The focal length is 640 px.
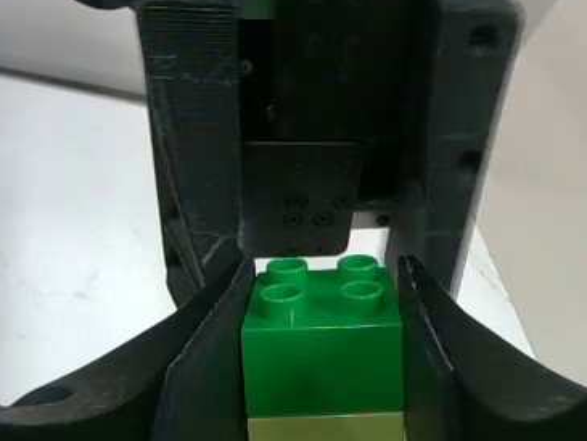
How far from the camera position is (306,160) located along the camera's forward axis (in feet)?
0.607

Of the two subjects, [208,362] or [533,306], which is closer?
[208,362]

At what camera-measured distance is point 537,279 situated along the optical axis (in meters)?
0.786

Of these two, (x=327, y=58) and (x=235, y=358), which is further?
(x=327, y=58)

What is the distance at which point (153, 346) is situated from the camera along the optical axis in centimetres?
9.7

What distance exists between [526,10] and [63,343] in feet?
2.362

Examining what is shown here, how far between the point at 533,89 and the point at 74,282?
2.030 feet

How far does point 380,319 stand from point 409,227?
55 mm

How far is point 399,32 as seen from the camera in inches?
6.38

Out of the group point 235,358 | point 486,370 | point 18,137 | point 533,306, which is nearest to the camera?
point 486,370

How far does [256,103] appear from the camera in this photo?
17.4cm

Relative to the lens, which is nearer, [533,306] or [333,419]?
[333,419]

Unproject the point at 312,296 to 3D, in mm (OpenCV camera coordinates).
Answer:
(4, 16, 136)

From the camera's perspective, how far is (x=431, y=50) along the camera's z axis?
0.155 metres

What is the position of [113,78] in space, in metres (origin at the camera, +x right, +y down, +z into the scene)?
(-0.240, -0.192, 0.869)

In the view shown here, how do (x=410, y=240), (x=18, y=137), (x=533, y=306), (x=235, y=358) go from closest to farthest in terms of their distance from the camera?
(x=235, y=358) < (x=410, y=240) < (x=18, y=137) < (x=533, y=306)

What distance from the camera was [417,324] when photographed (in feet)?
0.337

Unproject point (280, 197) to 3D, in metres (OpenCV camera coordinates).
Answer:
(-0.004, -0.007, 0.193)

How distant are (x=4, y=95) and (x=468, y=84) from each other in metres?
0.682

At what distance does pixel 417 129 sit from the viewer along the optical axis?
168mm

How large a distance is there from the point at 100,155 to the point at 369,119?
1.945 feet

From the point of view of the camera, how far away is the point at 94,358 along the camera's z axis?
1.855 feet
